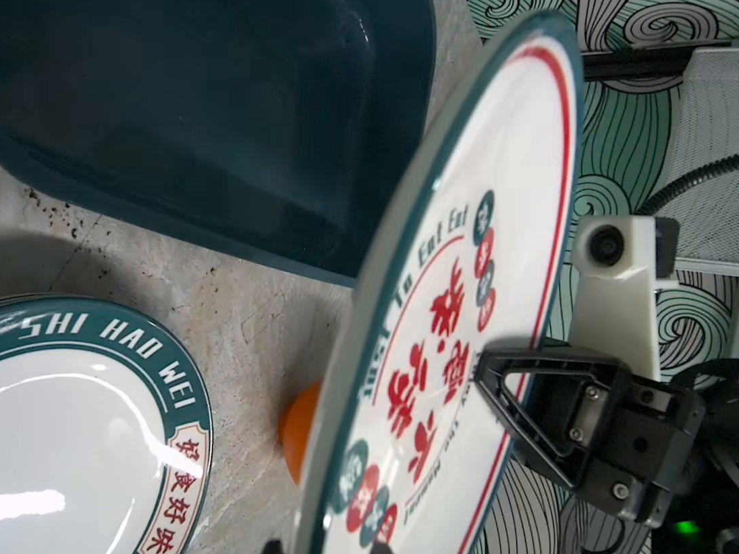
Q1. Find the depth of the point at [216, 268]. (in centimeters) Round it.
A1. 32 centimeters.

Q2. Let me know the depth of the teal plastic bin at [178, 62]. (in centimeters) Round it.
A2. 26 centimeters.

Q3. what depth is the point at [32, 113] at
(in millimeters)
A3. 196 millimeters.

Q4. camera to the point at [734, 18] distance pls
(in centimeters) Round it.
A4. 68 centimeters.

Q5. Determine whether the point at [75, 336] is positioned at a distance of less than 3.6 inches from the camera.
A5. Nope.

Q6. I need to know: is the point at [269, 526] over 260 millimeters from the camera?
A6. Yep.

